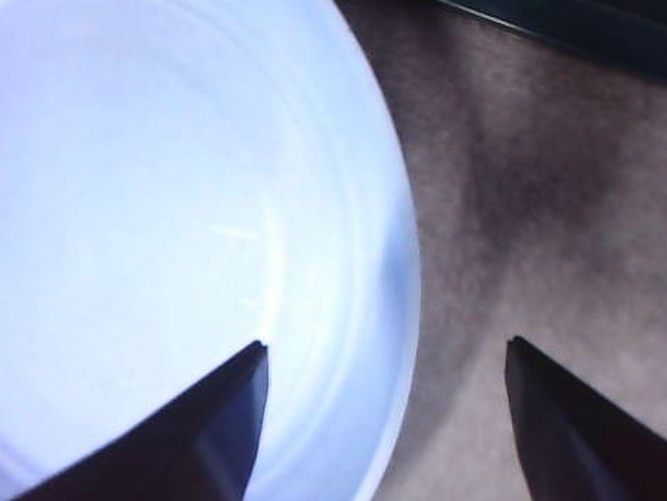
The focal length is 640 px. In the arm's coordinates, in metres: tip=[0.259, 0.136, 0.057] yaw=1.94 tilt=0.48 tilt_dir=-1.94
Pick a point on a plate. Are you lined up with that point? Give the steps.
Plate: pixel (167, 185)
Going straight down, the gripper lands at: (407, 346)
Gap right in the picture ~ -0.074 m
Gap up in the picture ~ 0.032 m
Picture right, in the arm's axes = (cos(yaw), sin(yaw)) = (cos(1.94), sin(1.94)) = (-0.361, 0.933)
Picture up, in the arm's axes = (-sin(yaw), cos(yaw)) = (-0.933, -0.361)
Move = gap right * picture right + gap up * picture up = -0.074 * (-0.361, 0.933) + 0.032 * (-0.933, -0.361) = (-0.003, -0.081) m
Target = tip + move = (0.259, 0.136) + (-0.003, -0.081) = (0.256, 0.055) m
Distance to move = sqrt((-0.003)**2 + (-0.081)**2) = 0.081 m
Lined up (within 0.02 m)? 0.081 >= 0.02, so no
